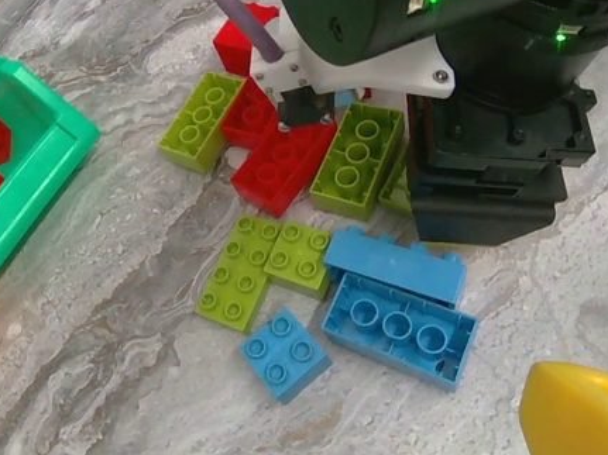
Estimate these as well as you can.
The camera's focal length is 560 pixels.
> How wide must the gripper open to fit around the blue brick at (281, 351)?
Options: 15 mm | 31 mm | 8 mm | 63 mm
31 mm
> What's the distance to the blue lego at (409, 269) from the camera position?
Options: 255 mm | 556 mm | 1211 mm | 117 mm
255 mm
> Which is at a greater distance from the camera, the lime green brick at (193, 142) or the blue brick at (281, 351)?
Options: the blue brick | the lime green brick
the lime green brick
